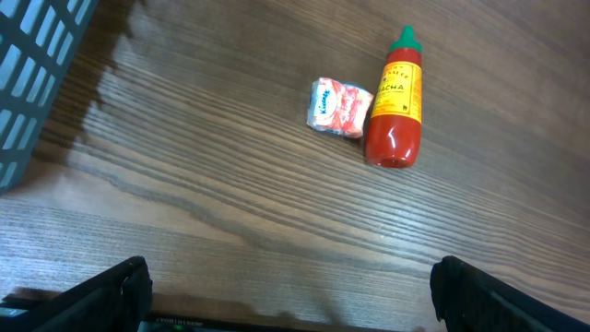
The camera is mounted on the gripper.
> Sideways distance, fingertips to the package seen at column 341, row 100? (Unit: centimetres) Number only. Count right as positive.
+5
> Still short of the bottle seen at column 394, row 133 after the jaws advance 40 cm straight ahead? Write 1 for yes and 0 for no.
0
> How far do I need to slide sideways to line up with the bottle seen at column 394, row 133? (Unit: centimetres) Number only. Use signs: + is right.
+11
> In gripper-forward terms, how far away is the package seen at column 341, row 100 from the tips? (Unit: centimetres) Number only.
26
